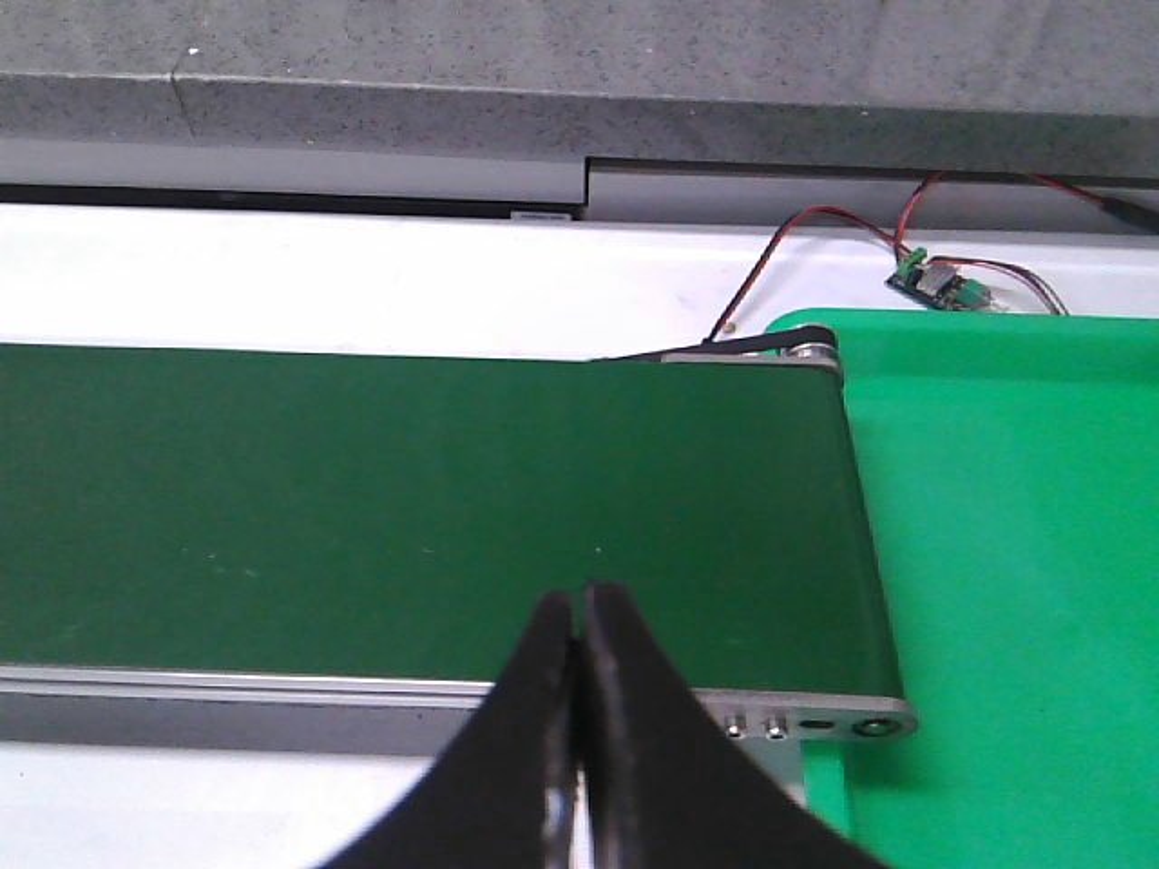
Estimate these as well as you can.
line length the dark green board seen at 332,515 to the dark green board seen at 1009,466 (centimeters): 32
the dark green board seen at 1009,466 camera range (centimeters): 43
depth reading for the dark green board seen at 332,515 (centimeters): 34
